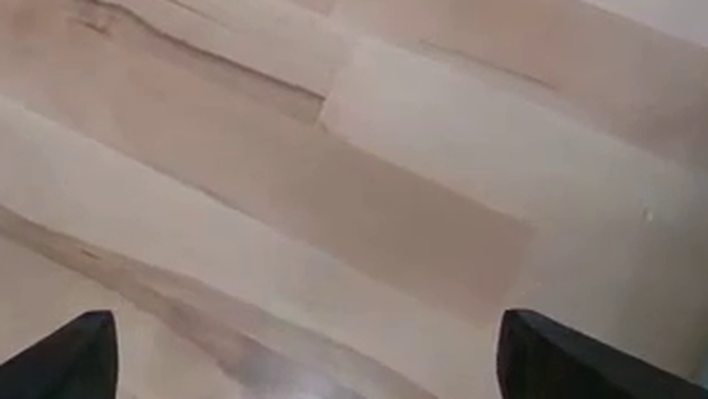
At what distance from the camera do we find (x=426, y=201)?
29.3 centimetres

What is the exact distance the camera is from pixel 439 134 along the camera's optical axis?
29.5 cm

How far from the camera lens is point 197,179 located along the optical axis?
30.0 cm

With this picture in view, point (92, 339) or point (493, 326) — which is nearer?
point (92, 339)

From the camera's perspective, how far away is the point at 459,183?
11.52 inches

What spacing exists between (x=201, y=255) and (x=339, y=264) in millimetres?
58

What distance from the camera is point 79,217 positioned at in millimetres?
302

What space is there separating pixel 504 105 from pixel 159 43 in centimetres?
14.6

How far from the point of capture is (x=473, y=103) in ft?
0.969

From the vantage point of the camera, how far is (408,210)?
0.293 m

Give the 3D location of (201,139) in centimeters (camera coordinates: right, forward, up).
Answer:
(-6.5, 30.2, 2.5)

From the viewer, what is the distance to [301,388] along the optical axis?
0.289 m

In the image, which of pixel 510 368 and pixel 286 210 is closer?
pixel 510 368

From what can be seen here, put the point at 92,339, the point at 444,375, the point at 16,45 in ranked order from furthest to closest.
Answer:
the point at 16,45
the point at 444,375
the point at 92,339

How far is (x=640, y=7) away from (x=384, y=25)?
3.81 inches

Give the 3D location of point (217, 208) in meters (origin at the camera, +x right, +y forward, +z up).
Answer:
(-0.057, 0.298, -0.004)

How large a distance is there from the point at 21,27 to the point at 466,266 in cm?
22.0

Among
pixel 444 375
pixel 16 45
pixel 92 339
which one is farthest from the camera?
pixel 16 45

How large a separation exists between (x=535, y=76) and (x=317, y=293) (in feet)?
0.394

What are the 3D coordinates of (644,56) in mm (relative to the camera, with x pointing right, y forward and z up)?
(109, 293, 54)

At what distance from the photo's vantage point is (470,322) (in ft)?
0.942

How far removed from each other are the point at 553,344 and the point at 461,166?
201 millimetres

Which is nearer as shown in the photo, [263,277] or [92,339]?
[92,339]
